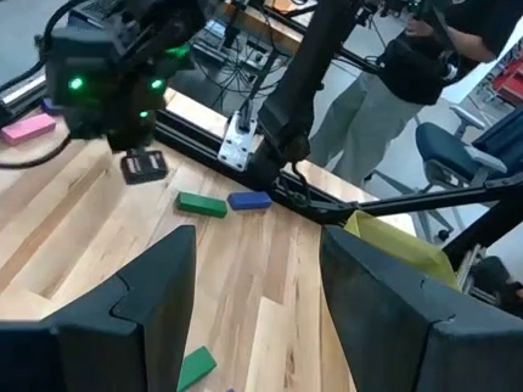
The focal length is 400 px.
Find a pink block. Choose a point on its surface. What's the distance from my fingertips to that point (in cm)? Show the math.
Where the fingertips would meet: pixel (262, 245), depth ≈ 11.0 cm
Pink block: pixel (38, 124), depth ≈ 54.9 cm
Ahead = object depth − fingertip depth = 54.9 − 11.0 = 43.9 cm
Right of the fingertips ≈ -27.3 cm
Down from the fingertips ≈ -9.1 cm
Straight-line distance = √(ahead² + right² + down²) = √(43.9² + (-27.3)² + (-9.1)²) = 52.5 cm
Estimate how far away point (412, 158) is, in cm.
313.6
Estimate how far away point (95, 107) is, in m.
0.42
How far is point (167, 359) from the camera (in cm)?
7.6
